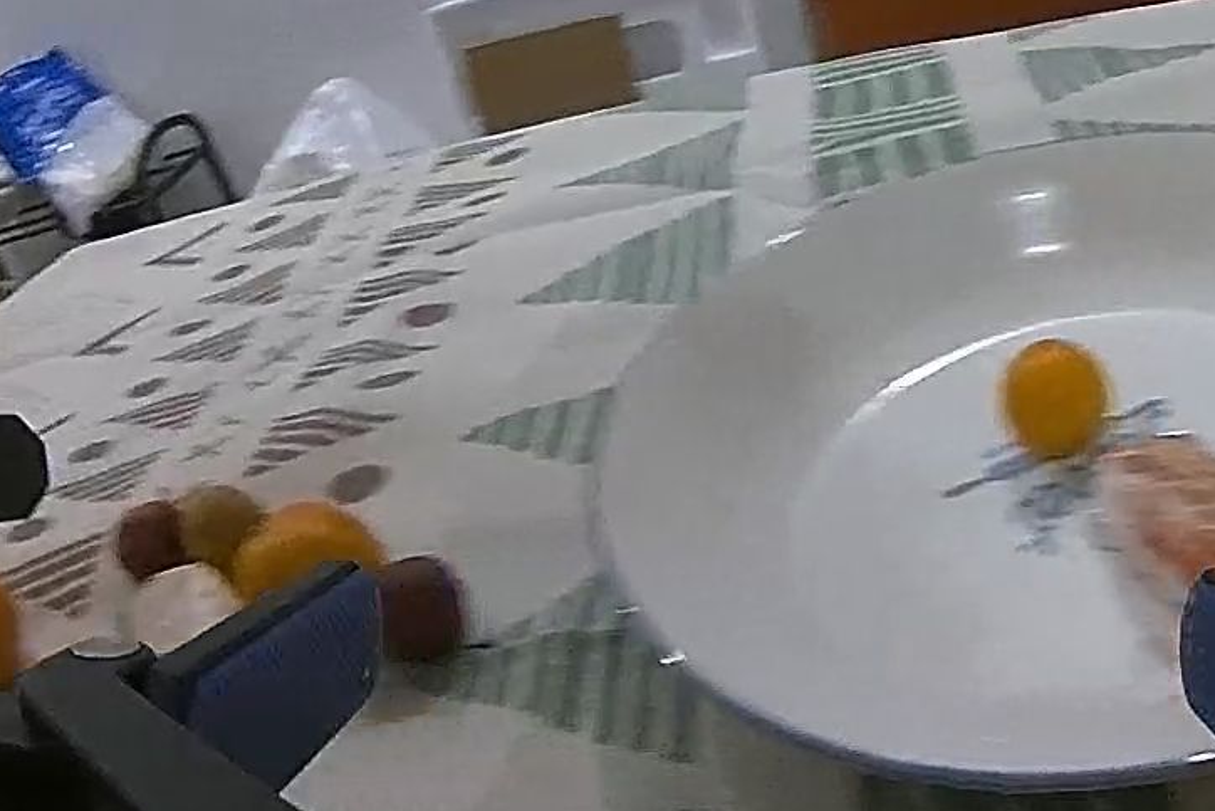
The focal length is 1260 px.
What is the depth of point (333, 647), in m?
0.115
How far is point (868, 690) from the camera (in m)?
0.217
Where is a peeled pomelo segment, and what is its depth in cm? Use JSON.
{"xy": [1180, 509], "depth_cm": 21.9}
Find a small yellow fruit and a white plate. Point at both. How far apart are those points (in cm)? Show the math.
Small yellow fruit: at (1051, 395), depth ≈ 27.1 cm
White plate: at (818, 516), depth ≈ 27.6 cm
Difference across the image ≈ 5.8 cm
Depth difference = 27.6 - 27.1 = 0.5 cm
Total distance = √(difference across the image² + depth difference²) = √(5.8² + 0.5²) = 5.8 cm
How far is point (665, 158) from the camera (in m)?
0.494
